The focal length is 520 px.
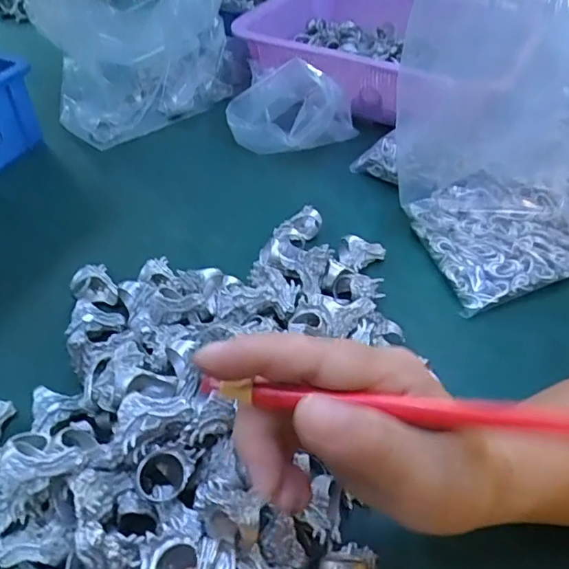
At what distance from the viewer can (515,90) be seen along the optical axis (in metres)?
0.454

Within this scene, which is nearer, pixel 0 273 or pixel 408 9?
pixel 0 273

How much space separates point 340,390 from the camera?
0.604 ft

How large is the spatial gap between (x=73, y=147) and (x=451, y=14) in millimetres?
459

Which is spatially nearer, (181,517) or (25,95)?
(181,517)

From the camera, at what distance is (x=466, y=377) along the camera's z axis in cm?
37.0

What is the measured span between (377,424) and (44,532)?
0.192 metres

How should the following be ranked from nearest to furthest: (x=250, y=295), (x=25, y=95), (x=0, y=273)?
1. (x=250, y=295)
2. (x=0, y=273)
3. (x=25, y=95)

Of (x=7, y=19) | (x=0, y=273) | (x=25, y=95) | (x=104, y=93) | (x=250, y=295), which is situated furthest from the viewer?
(x=7, y=19)

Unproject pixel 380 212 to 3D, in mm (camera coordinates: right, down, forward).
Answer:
(86, -65, 465)

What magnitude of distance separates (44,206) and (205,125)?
0.191 metres

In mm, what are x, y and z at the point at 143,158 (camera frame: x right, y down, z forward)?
(-151, -136, 559)

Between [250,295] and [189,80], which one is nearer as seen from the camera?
[250,295]

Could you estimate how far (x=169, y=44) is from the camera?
0.589 metres

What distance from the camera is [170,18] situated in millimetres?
582

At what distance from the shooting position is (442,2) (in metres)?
0.591

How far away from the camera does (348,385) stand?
7.27 inches

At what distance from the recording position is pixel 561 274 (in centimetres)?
39.7

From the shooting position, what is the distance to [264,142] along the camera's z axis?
1.737 feet

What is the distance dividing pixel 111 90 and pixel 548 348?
0.507 m

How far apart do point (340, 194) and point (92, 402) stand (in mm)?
307

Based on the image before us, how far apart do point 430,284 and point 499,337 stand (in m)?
0.064

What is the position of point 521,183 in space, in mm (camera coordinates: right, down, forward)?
(191, -82, 420)
